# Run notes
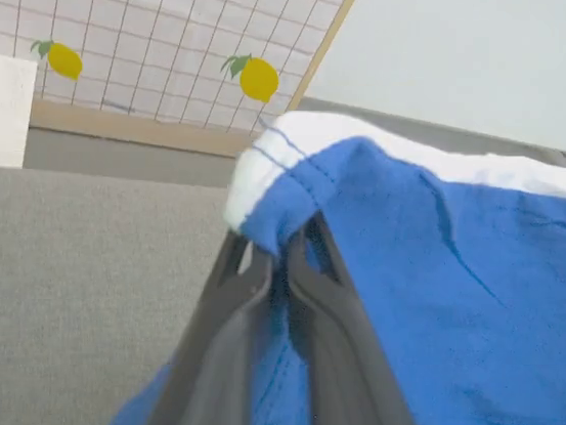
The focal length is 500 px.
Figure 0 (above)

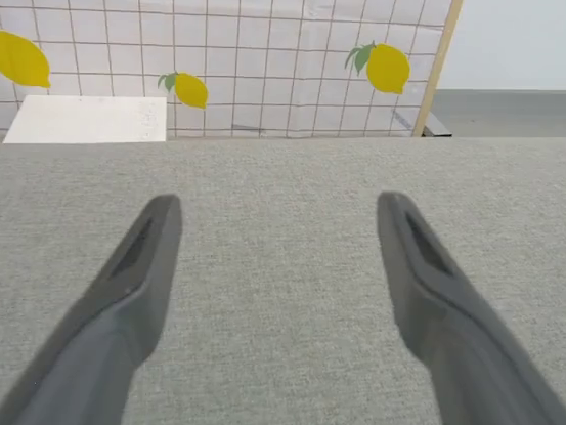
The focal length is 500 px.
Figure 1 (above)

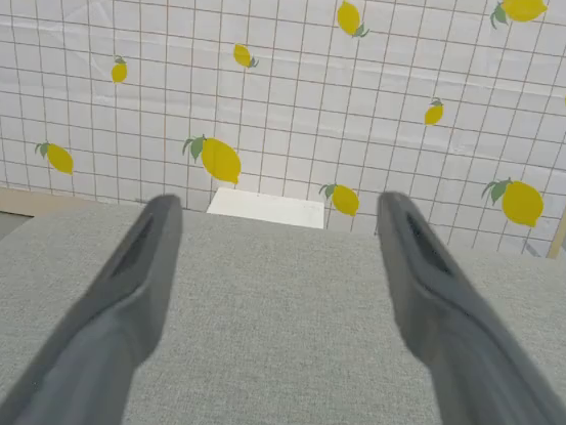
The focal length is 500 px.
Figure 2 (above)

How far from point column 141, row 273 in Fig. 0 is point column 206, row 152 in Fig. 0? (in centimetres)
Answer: 70.5 centimetres
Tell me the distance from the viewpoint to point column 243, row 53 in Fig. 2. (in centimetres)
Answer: 89.2 centimetres
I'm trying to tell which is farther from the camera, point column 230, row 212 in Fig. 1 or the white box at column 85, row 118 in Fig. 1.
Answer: the white box at column 85, row 118 in Fig. 1
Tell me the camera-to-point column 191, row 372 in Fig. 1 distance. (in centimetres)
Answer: 19.2 centimetres
